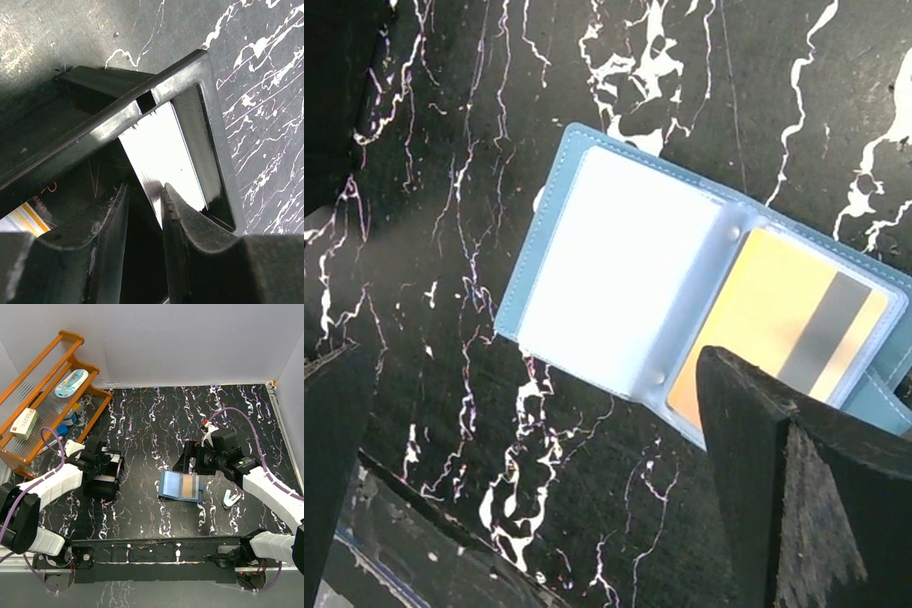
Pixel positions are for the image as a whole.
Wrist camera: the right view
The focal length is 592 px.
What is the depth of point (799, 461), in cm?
8.7
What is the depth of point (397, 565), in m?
0.400
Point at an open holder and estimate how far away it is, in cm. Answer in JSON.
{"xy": [624, 282], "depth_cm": 24.5}
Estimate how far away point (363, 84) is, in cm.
34.1
